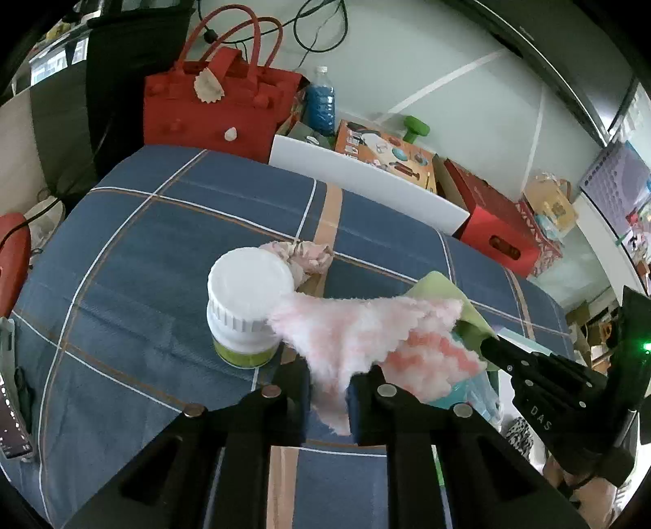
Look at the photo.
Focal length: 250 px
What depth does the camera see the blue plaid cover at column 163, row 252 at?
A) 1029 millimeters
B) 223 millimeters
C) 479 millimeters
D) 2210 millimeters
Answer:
B)
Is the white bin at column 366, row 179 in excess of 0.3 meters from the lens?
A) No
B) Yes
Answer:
B)
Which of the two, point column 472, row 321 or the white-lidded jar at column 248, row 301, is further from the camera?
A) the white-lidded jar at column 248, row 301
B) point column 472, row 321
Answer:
B)
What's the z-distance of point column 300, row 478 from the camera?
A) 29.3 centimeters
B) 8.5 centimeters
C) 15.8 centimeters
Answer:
C)
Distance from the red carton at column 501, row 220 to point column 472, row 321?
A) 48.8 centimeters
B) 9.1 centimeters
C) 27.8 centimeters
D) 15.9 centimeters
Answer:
A)
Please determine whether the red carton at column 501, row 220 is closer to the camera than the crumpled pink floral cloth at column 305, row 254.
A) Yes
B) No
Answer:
B)
